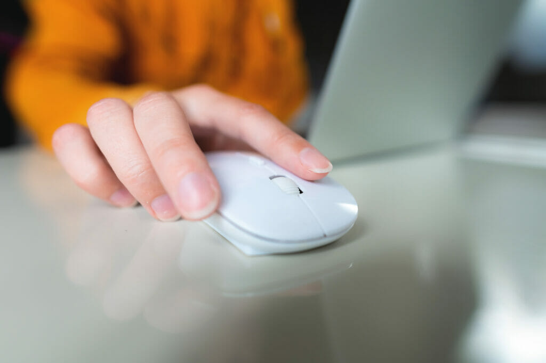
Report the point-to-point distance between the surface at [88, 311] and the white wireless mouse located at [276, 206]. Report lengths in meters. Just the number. 0.084
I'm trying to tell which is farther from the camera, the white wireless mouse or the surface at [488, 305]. white wireless mouse
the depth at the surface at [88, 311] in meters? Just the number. 0.181
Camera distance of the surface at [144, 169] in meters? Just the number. 0.252
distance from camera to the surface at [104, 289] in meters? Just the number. 0.194
